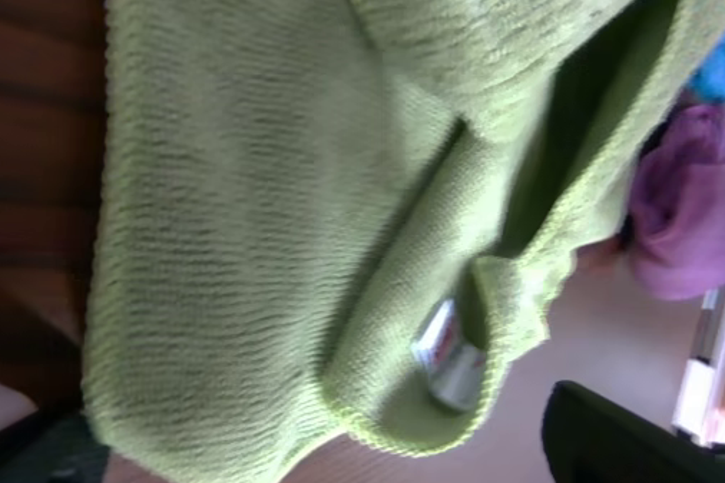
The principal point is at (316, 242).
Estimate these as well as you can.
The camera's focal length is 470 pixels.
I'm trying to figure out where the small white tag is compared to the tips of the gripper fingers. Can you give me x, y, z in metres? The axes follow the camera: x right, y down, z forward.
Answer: 0.044, 0.004, 0.053
